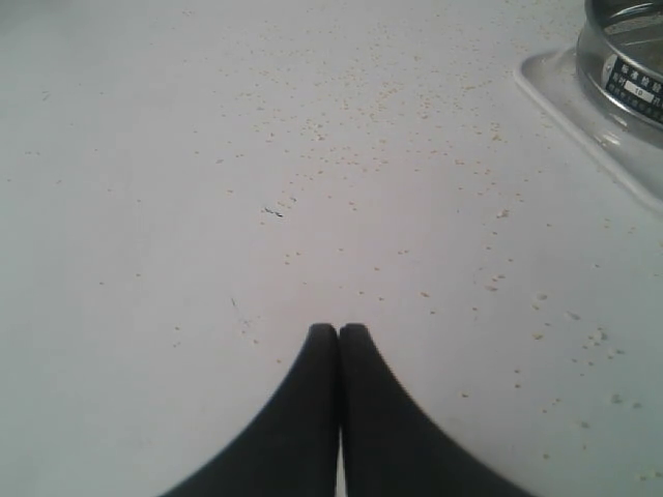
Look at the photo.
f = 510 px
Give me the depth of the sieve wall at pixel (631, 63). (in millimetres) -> 315 millimeters
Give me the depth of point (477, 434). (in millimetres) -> 218 millimeters
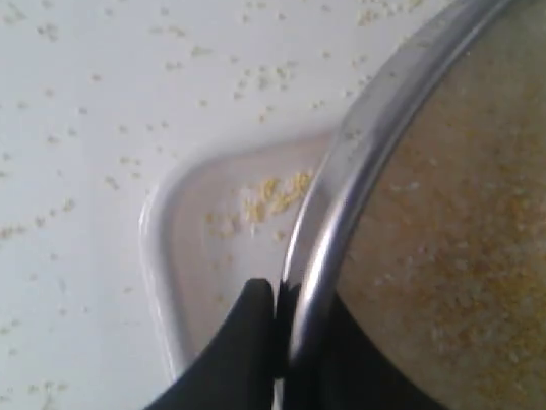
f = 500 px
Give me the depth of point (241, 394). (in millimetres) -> 73 millimeters
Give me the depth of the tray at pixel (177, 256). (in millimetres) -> 160 millimeters
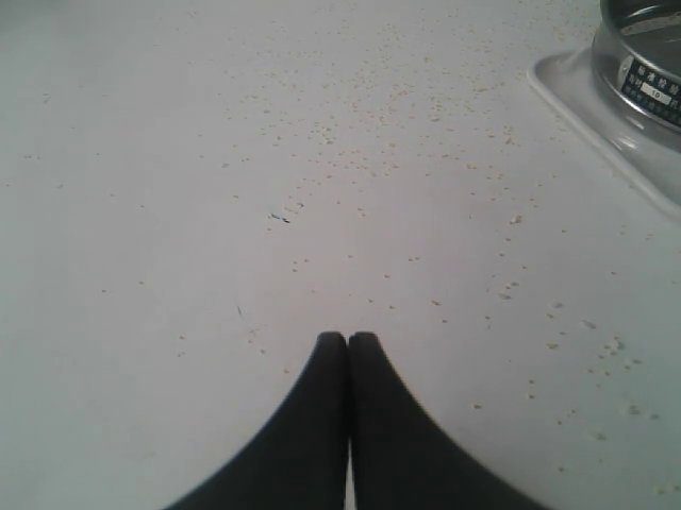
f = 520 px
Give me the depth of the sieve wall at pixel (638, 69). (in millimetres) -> 325 millimeters
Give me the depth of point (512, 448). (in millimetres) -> 217 millimeters
